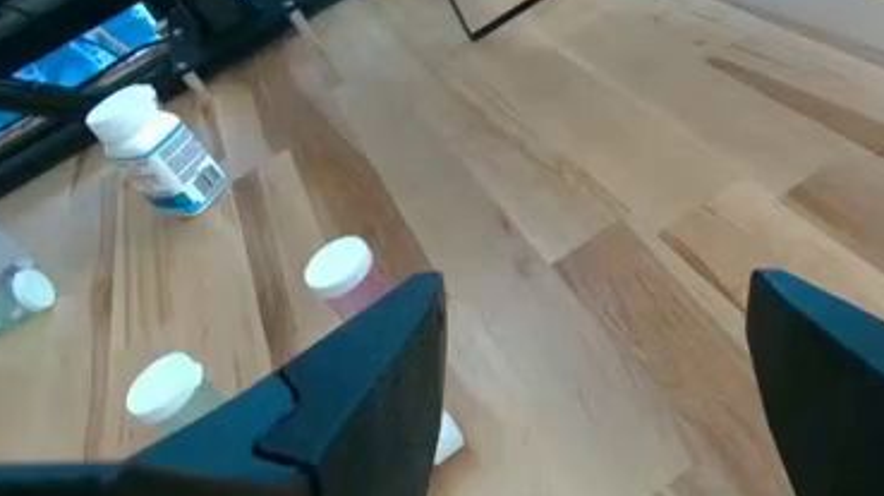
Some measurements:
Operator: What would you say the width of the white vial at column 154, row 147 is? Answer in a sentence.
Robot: I'd estimate 0.046 meters.
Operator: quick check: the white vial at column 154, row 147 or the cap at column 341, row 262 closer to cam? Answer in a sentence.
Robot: The cap is closer to the camera.
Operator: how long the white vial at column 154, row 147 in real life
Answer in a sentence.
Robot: I'd guess 0.092 meters.
